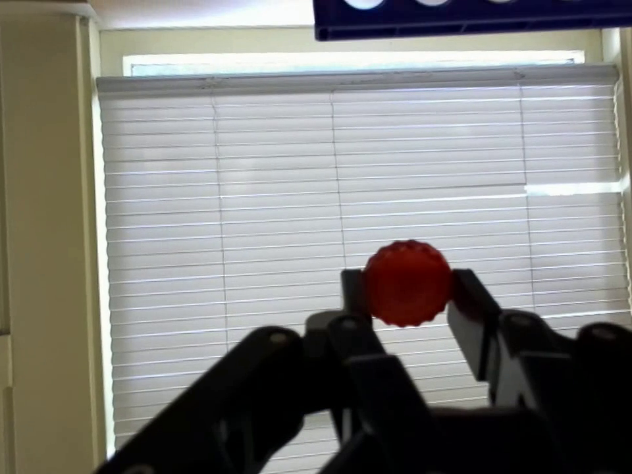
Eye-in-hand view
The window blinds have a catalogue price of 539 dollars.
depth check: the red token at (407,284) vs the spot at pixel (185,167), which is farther the spot at pixel (185,167)
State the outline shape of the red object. Round with a scalloped edge
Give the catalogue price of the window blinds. The catalogue price of the window blinds is 539 dollars.
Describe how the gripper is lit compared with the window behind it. Dark and backlit
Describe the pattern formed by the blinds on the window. The blinds form rows of thin horizontal lines crossed by a few vertical cords.
